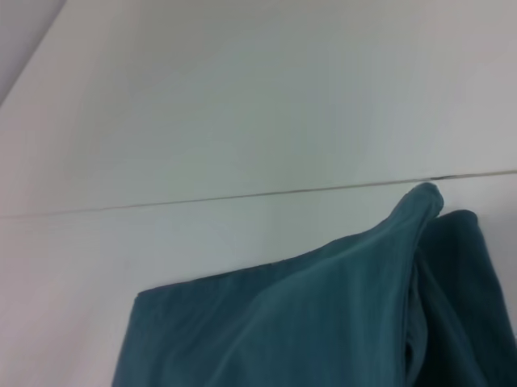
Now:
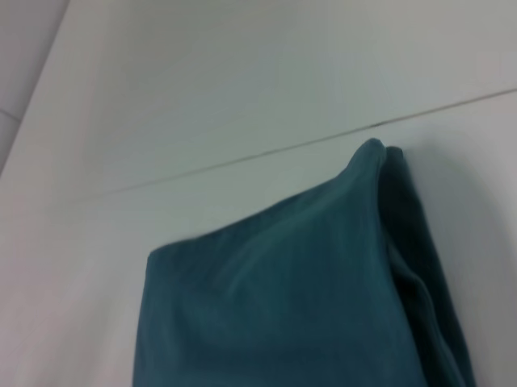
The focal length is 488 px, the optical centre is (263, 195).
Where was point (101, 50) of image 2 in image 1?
[100, 53]
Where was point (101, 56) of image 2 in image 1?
[99, 59]
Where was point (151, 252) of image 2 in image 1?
[139, 293]
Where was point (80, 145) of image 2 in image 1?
[61, 153]
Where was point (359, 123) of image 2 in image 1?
[419, 175]
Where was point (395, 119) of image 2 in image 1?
[466, 177]
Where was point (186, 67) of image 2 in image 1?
[200, 84]
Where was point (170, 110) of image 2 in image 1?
[176, 128]
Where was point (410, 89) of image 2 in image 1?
[487, 144]
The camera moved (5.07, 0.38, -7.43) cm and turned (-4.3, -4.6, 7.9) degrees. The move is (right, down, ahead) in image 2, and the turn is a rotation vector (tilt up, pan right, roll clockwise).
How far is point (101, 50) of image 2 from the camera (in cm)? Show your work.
Match in image 1: (100, 53)
Lens distortion: small
With the camera's turn undone = (100, 53) rotated by (4.3, 4.6, -7.9) degrees = (119, 38)
Parallax in x = 119 - 101 = 18 px
Pixels from centre = 119 - 263 = -144 px
Depth = (focal length · move right - pixels from centre · move ahead) / parallax = (488 · 5.07 - (-144) · (-7.43)) / 18 = (2474.16 - 1069.92) / 18 = 1404.24 / 18 = 78.0 cm
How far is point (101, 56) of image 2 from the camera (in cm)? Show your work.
Match in image 1: (99, 59)
Lens distortion: small
With the camera's turn undone = (99, 59) rotated by (4.3, 4.6, -7.9) degrees = (119, 44)
Parallax in x = 119 - 101 = 18 px
Pixels from centre = 119 - 263 = -144 px
Depth = (focal length · move right - pixels from centre · move ahead) / parallax = (488 · 5.07 - (-144) · (-7.43)) / 18 = (2474.16 - 1069.92) / 18 = 1404.24 / 18 = 78.0 cm
